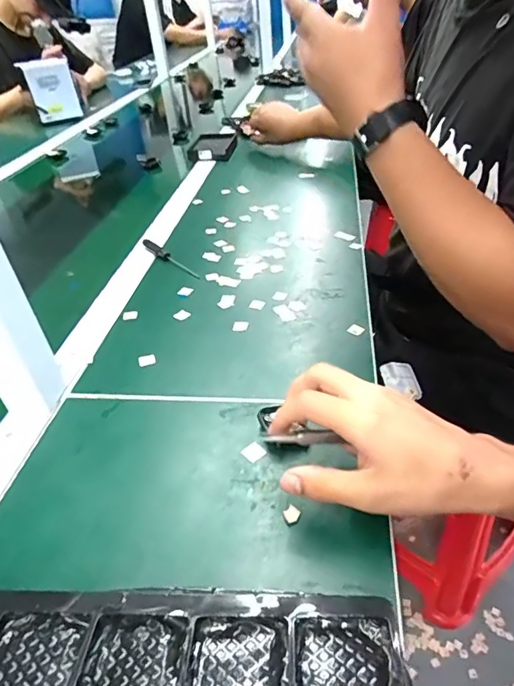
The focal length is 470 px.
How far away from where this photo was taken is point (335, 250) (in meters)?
0.67

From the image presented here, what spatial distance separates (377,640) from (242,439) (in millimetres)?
190

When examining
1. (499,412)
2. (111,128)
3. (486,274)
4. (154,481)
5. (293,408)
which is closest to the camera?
(293,408)

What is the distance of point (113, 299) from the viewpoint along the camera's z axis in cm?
62.3

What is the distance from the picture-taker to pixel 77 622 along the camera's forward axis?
10.48 inches

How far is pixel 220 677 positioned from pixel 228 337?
34.4 centimetres

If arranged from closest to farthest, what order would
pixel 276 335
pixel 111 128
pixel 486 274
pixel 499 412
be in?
pixel 486 274, pixel 276 335, pixel 499 412, pixel 111 128

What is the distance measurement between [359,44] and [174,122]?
1.94m

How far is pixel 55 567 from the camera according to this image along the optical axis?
0.984 feet

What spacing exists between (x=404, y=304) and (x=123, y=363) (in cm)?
40.3

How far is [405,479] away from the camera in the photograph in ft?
0.92

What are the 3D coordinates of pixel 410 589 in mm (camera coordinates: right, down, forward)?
(321, 515, 920)

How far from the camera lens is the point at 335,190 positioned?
0.92 m

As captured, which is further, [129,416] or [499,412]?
[499,412]

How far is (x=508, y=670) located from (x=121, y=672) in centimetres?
89.9

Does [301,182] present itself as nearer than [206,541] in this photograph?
No

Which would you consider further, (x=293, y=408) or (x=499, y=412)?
(x=499, y=412)

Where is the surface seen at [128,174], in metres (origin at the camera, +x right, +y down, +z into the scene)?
(-0.474, -0.627, 1.857)

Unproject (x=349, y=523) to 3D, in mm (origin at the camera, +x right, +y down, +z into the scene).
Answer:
(67, 131, 325)

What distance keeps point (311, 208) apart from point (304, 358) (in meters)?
0.45

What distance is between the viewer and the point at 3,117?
1.58 meters

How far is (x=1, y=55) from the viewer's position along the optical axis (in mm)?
1569

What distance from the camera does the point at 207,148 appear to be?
41.52 inches
